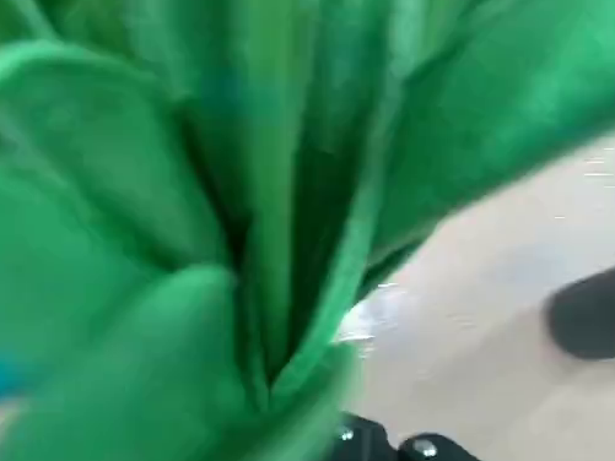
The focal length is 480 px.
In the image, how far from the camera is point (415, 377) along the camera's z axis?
0.592 metres

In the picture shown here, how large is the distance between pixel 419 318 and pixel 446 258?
0.090 metres

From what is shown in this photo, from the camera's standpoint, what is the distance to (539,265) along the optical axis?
0.632 metres

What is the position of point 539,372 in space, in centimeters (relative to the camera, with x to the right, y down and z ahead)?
(28.8, 17.6, 58.9)

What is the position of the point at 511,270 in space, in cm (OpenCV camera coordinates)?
(27.1, 5.3, 63.1)

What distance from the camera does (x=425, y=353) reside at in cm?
60.0

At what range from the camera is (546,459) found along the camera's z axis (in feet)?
1.830

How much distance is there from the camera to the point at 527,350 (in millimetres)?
598

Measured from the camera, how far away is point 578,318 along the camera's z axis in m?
0.519

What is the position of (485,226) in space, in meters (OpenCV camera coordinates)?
(0.244, -0.006, 0.652)

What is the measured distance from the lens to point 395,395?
585 mm

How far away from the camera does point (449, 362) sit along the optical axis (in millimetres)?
596

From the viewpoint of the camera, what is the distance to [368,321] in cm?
61.5
